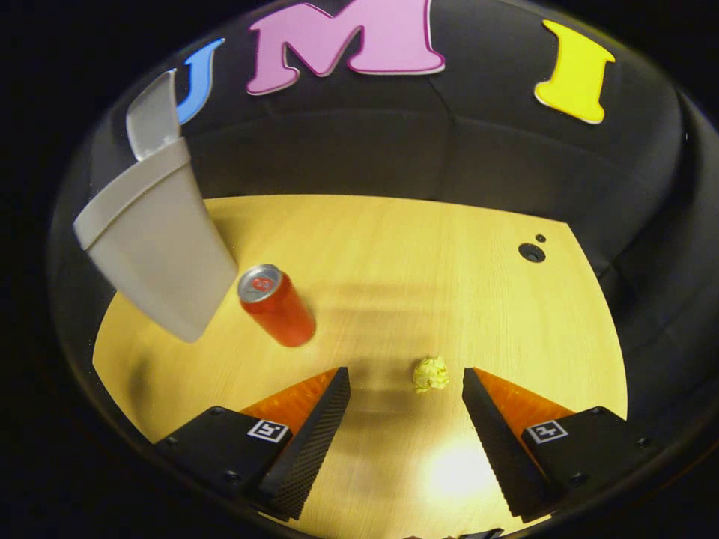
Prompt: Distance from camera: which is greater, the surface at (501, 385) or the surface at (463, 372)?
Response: the surface at (463, 372)

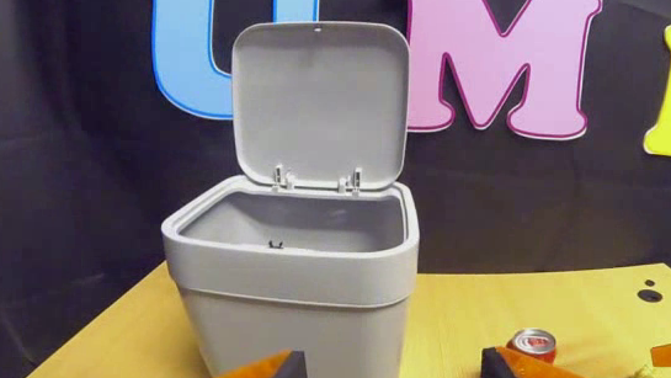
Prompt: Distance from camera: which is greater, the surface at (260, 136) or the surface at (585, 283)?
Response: the surface at (585, 283)

